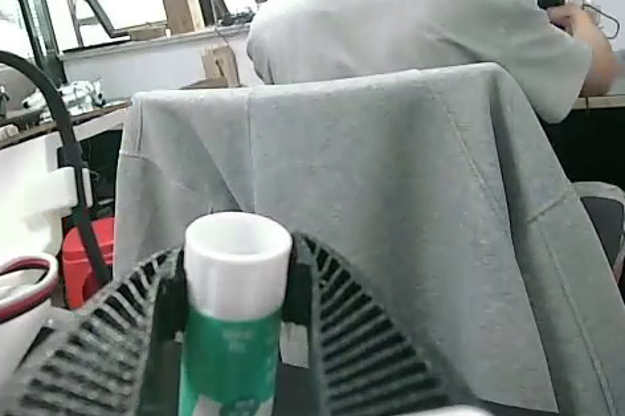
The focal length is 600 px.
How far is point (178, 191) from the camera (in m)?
0.705
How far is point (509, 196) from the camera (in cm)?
54.0
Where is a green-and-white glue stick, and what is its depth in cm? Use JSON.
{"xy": [217, 407], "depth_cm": 12.6}
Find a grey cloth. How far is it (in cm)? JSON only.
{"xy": [424, 172], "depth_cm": 54.8}
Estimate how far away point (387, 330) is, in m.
0.101
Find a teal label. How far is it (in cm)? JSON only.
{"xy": [229, 361], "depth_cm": 12.2}
